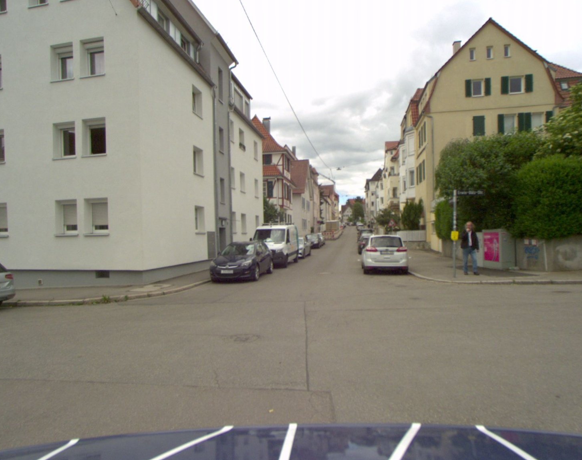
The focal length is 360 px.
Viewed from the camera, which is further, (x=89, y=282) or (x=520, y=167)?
(x=89, y=282)

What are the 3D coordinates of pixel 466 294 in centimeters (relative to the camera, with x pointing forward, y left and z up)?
(912, -444, -163)

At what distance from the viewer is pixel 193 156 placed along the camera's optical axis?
1671 cm

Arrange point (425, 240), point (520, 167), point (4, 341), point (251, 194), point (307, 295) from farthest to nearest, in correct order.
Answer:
1. point (425, 240)
2. point (251, 194)
3. point (520, 167)
4. point (307, 295)
5. point (4, 341)

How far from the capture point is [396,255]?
564 inches

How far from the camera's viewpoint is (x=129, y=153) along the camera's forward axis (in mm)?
12635

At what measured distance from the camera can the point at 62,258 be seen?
13305 millimetres

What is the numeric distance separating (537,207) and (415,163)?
2491cm

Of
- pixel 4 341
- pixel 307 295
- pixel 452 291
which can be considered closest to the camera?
pixel 4 341

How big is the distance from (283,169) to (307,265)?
59.4 ft

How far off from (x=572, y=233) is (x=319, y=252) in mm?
20823

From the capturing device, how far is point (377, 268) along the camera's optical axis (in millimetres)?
14345

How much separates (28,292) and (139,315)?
7916 mm

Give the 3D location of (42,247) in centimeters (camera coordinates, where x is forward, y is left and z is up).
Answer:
(1350, 917, -64)

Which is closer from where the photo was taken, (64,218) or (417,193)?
(64,218)

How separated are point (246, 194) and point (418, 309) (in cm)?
1812

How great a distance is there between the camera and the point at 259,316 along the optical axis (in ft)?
25.7

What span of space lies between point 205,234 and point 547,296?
13.9 meters

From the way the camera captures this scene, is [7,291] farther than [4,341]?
Yes

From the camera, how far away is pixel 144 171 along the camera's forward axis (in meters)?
12.9

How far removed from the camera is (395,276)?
1455 centimetres

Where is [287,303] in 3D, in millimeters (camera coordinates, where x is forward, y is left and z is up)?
(9100, 92, -1838)

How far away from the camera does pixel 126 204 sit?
12.6 meters
